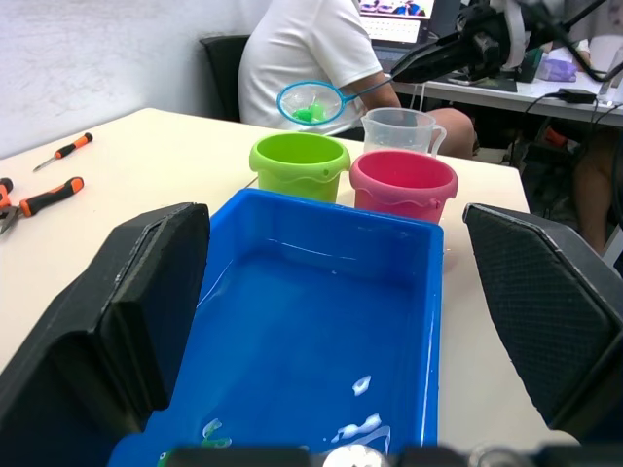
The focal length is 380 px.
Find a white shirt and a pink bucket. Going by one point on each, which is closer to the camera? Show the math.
White shirt: pixel (306, 39), depth ≈ 93.0 cm
Pink bucket: pixel (382, 192), depth ≈ 37.0 cm
Compare the depths: 37.0 < 93.0
Answer: pink bucket
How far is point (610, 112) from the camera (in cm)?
101.4
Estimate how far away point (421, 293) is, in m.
0.292
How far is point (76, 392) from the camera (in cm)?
5.6
